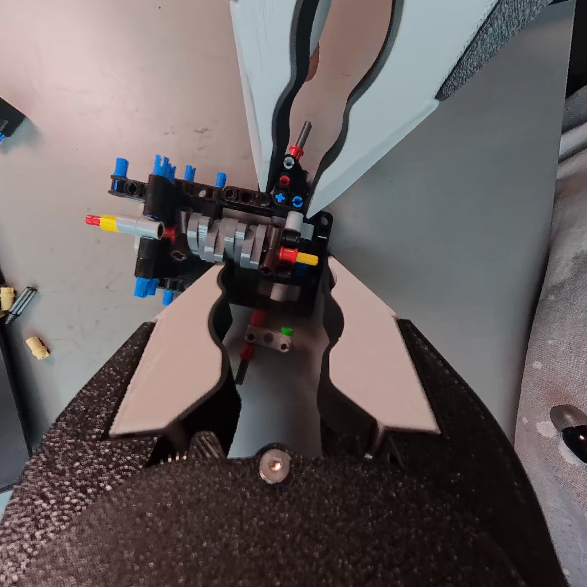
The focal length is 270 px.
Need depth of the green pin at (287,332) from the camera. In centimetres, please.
about 13.5 cm

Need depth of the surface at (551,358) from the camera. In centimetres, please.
about 13.6 cm

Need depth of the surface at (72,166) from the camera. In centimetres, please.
about 14.9 cm

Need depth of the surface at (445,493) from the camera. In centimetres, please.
about 5.3 cm

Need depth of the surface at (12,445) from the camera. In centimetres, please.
about 12.9 cm

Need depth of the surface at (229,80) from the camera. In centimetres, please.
about 15.7 cm

